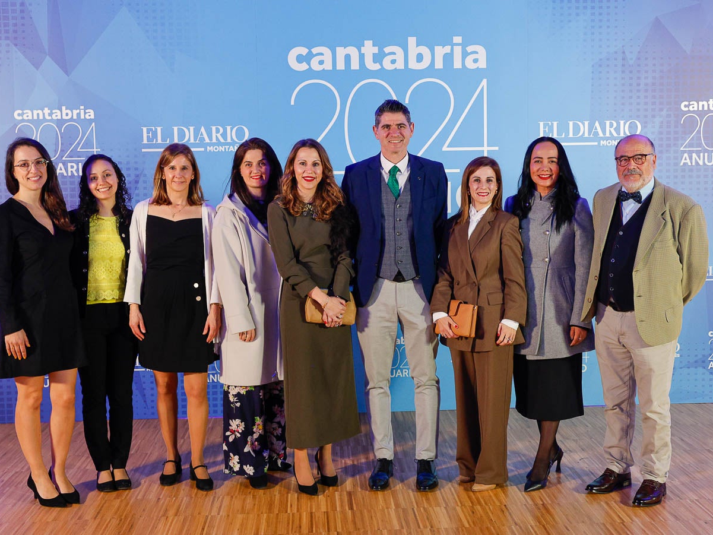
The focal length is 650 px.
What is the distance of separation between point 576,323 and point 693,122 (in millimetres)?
2488

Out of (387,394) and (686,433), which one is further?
(686,433)

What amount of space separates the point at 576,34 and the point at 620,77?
1.50ft

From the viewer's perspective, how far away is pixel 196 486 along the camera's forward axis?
348 cm

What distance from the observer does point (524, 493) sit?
3.29 metres

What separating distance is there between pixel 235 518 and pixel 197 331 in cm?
94

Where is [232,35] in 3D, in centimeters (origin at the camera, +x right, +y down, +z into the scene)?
(-89, -166, 466)

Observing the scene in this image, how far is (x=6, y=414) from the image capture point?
4775 millimetres

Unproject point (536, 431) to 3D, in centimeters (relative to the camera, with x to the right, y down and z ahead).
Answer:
(121, 110, 431)

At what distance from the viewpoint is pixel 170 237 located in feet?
11.0

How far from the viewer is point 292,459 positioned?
390cm

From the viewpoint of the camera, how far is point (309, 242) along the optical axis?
3224 millimetres

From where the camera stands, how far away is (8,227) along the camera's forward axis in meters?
3.09

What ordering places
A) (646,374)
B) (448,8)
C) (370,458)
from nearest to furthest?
(646,374), (370,458), (448,8)

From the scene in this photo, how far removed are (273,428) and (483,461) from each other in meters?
1.15

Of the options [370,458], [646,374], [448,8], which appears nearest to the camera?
[646,374]

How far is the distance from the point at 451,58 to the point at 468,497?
120 inches

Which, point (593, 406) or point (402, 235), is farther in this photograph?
point (593, 406)

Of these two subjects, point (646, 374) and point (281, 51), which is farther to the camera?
point (281, 51)

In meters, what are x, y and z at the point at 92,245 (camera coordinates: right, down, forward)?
(-1.37, -0.11, 3.38)

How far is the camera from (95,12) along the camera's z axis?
4609 mm

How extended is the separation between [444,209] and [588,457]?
5.63 ft

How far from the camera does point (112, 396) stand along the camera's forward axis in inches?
137
